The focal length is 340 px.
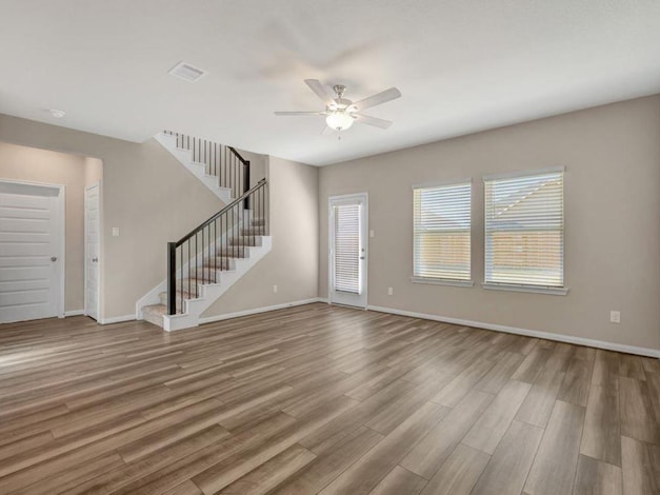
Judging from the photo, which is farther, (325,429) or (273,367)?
(273,367)

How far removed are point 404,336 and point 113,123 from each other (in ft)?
15.6

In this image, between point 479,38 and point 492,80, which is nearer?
point 479,38

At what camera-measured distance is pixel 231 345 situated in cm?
405

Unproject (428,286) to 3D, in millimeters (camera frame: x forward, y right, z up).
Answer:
(5423, 1575, -629)

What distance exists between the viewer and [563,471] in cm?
187

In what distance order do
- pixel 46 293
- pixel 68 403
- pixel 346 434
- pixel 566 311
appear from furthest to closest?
1. pixel 46 293
2. pixel 566 311
3. pixel 68 403
4. pixel 346 434

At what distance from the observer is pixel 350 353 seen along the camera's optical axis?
3791 millimetres

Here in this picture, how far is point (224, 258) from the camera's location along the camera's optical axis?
605cm

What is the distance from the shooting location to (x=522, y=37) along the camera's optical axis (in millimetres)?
2627

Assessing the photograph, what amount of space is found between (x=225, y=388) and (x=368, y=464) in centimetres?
148

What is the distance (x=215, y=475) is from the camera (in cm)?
180

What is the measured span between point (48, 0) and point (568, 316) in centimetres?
568

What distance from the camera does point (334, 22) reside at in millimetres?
2446

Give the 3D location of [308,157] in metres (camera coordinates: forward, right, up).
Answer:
(6.26, -0.39, 1.66)

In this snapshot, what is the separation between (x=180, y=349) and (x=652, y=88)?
5.81 metres

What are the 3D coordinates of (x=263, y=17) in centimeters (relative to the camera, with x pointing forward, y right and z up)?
(239, -47, 162)

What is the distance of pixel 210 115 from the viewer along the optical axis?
13.8 ft

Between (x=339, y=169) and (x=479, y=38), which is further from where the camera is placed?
(x=339, y=169)

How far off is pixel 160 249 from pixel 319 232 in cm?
298

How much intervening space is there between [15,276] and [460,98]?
6900mm

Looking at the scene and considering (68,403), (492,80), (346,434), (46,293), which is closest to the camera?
(346,434)

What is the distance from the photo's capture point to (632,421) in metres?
2.38
